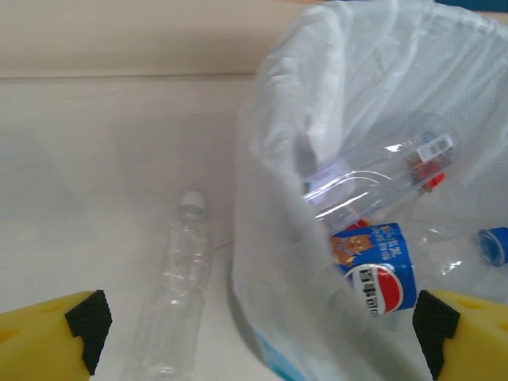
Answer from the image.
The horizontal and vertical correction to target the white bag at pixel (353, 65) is 6.6 centimeters to the right and 5.7 centimeters up.
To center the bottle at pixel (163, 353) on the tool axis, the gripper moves 9.6 centimeters to the left and 21.6 centimeters down.
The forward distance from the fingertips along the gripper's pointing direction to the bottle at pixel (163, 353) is 14.3 centimeters.
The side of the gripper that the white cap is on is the left.
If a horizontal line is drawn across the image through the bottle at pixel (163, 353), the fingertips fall above it.
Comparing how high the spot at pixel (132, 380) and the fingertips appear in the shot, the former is lower.
